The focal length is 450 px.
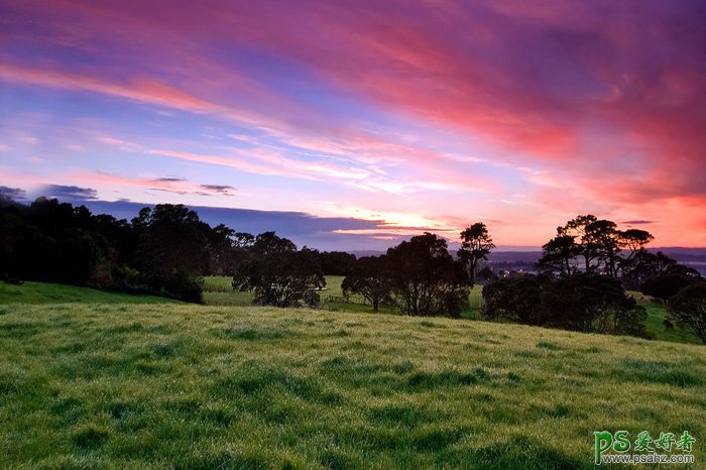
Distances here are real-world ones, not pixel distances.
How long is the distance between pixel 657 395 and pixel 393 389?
7.09 metres

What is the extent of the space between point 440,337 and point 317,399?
10.3 m

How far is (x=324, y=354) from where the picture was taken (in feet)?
48.8

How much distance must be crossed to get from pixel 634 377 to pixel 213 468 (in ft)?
42.4

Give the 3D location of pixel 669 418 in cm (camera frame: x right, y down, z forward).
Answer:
(701, 406, 998)

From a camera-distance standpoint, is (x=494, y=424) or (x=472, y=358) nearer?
(x=494, y=424)

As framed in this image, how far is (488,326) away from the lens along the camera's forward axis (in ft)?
85.7

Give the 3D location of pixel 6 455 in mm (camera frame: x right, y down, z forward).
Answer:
(-5826, 3706, 7562)

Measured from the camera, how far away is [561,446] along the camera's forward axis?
8.02 metres

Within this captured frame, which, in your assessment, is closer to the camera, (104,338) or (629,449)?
(629,449)

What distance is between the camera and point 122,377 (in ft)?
39.7

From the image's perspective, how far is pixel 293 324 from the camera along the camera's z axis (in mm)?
21125

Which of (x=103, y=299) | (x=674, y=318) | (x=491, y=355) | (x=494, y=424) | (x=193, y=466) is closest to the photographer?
(x=193, y=466)

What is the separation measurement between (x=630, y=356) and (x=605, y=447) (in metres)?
10.5

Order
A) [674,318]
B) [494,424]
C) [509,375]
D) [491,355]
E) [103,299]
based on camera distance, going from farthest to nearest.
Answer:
[674,318], [103,299], [491,355], [509,375], [494,424]

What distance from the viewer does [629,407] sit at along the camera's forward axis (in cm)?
1058

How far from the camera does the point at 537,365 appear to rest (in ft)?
48.3

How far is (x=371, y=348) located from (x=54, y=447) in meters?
10.1

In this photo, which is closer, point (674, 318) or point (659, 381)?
point (659, 381)

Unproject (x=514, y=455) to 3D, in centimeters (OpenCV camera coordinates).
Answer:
(280, 381, 777)

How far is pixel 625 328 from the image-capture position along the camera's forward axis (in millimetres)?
64188

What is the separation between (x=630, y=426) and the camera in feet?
30.6

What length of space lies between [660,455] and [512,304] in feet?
238
